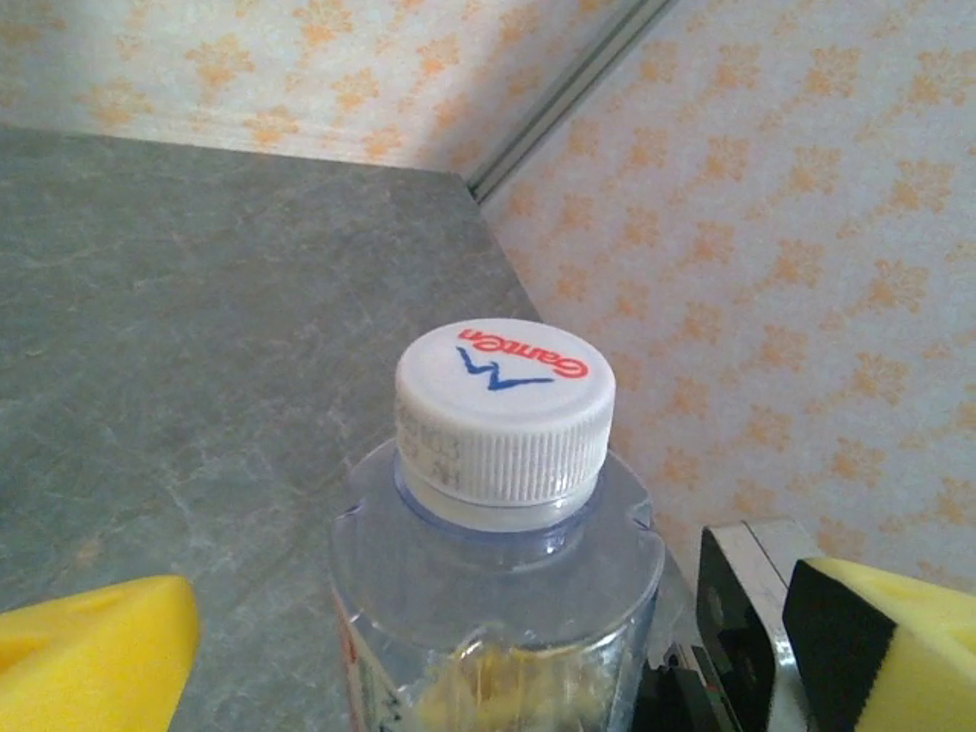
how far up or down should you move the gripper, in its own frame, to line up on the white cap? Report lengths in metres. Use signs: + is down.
-0.032
